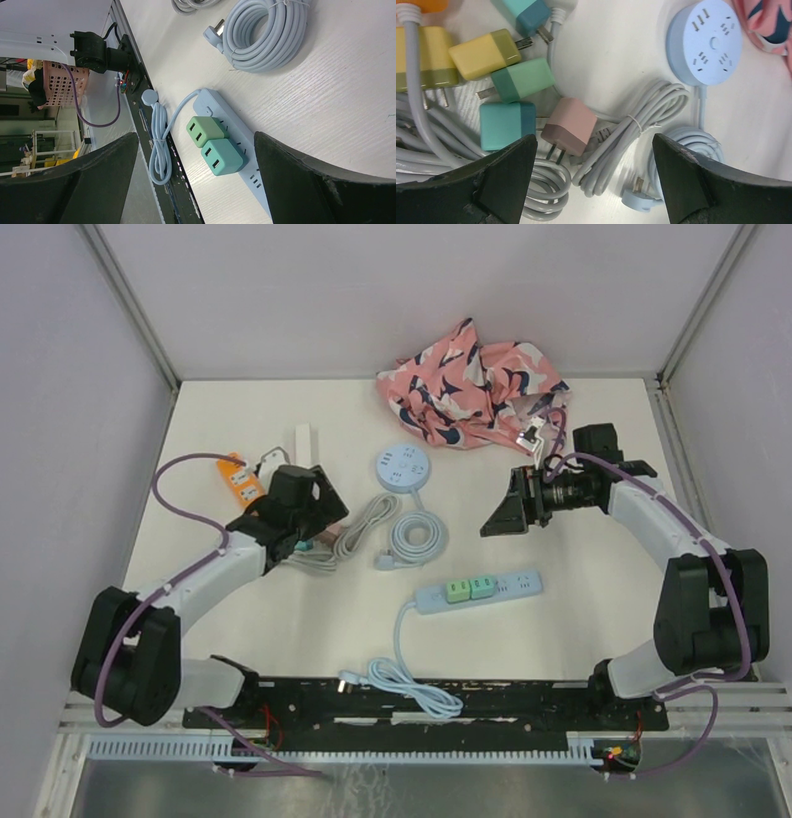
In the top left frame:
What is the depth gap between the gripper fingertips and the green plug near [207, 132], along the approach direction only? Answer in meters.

0.060m

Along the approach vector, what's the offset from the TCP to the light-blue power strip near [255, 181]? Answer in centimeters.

0.9cm

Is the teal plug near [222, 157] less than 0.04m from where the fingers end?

No

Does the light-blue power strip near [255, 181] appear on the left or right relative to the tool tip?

Right

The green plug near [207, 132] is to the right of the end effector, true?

Yes

